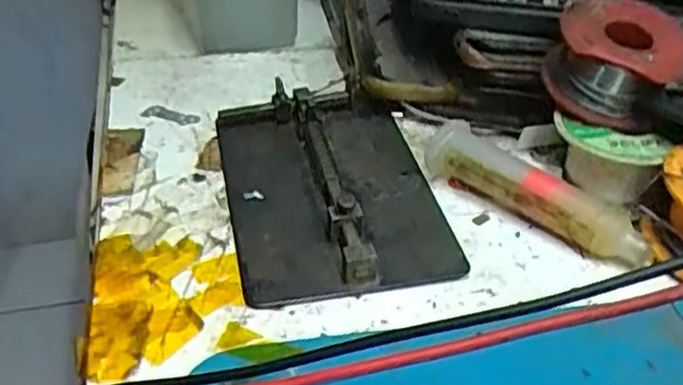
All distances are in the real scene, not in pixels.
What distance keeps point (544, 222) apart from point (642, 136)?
0.164ft

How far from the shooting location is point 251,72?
0.373 metres

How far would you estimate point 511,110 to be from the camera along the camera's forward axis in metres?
0.318

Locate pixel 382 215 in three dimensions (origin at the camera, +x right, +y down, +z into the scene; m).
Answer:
(0.016, 0.009, 0.281)

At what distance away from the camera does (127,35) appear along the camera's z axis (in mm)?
404

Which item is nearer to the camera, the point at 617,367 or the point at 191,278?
the point at 617,367

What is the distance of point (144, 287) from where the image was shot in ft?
0.809

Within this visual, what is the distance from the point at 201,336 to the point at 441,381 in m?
0.077

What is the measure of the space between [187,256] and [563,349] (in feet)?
0.430

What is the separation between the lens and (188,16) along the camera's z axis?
1.356 feet

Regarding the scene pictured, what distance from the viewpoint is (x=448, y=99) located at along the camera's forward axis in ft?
1.067

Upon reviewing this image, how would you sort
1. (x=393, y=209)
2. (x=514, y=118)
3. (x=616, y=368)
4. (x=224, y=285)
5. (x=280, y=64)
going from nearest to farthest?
(x=616, y=368) < (x=224, y=285) < (x=393, y=209) < (x=514, y=118) < (x=280, y=64)

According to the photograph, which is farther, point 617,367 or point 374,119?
point 374,119

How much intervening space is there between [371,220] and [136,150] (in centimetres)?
11.0

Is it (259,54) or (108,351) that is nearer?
(108,351)

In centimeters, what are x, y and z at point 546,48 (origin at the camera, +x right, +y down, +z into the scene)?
(8.6, -6.0, 30.5)

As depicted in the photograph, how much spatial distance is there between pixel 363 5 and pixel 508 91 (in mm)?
83

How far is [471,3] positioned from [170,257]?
0.172 metres

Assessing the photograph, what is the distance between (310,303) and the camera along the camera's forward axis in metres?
0.245

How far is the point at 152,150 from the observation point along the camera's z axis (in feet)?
1.020

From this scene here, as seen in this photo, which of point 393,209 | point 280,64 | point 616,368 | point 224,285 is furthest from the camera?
point 280,64

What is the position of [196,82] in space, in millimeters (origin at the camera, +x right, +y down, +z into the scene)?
(-72, -54, 360)

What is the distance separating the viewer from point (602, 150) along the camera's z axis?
0.271m
